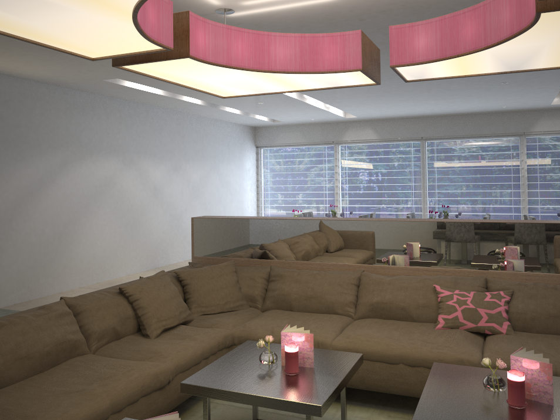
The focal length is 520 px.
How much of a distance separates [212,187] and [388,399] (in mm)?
6905

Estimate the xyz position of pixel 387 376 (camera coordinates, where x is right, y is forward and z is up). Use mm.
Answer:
(582, 2905, -900)

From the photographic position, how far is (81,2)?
5.58ft

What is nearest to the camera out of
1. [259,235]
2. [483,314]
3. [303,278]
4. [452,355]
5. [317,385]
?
[317,385]

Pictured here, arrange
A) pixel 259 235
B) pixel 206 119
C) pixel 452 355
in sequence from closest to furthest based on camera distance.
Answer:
pixel 452 355
pixel 259 235
pixel 206 119

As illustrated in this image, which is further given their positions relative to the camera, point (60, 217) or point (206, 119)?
point (206, 119)

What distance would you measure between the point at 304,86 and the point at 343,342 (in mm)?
1580

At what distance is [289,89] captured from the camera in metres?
3.39

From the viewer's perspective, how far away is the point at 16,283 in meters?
5.81

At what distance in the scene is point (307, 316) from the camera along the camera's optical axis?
351cm

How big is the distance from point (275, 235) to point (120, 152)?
4.03 meters

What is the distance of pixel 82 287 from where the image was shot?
6656mm

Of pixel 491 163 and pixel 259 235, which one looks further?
pixel 491 163

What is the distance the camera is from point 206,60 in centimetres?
255

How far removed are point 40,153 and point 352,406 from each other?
4704 millimetres

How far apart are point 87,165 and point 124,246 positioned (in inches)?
52.7

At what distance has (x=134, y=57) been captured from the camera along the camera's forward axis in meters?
2.56

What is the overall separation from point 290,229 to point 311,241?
0.19 metres

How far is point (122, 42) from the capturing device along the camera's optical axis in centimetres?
220

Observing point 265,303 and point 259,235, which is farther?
point 259,235

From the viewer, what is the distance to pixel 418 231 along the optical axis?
3627 millimetres

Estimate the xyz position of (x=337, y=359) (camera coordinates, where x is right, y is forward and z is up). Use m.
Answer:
(0.28, 2.62, -0.73)

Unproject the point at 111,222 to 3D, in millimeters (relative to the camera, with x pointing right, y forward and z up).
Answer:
(-2305, 7163, -169)
